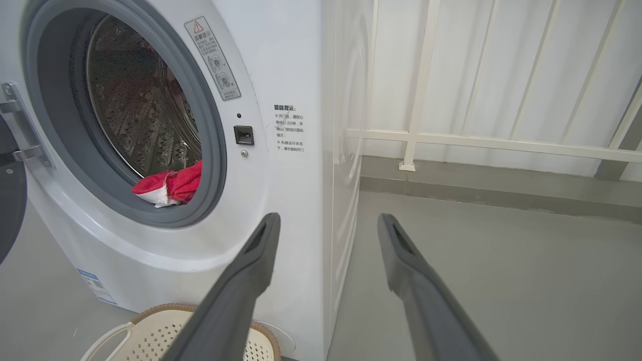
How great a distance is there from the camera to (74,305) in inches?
24.28

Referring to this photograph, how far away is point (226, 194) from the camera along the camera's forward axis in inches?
13.11

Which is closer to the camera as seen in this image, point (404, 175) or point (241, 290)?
point (241, 290)

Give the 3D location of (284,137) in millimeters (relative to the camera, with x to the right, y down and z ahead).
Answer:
(-37, -63, 250)

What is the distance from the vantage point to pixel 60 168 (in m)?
0.403

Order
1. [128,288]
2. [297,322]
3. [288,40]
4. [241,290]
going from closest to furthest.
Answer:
[241,290], [288,40], [297,322], [128,288]

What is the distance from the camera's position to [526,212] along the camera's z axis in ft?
3.157

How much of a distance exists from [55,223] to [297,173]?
1.763 feet

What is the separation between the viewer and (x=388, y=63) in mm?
1060

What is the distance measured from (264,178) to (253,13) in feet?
0.533

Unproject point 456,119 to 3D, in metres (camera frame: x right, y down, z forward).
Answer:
(0.622, -0.366, 1.110)

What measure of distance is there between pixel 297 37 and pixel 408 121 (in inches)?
41.42

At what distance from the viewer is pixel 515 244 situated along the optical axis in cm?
79.7

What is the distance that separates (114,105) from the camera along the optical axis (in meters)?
0.543

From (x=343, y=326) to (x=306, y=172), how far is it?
0.448m

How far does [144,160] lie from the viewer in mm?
598

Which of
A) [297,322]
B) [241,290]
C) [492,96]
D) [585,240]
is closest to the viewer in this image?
[241,290]

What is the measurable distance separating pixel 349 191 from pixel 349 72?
24.8 centimetres

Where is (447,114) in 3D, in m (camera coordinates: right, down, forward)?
(0.581, -0.392, 1.111)

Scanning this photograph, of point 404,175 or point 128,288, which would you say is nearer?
point 128,288

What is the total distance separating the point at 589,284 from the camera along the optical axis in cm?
64.6

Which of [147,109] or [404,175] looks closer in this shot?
[147,109]

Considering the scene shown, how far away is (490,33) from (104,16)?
1138 mm
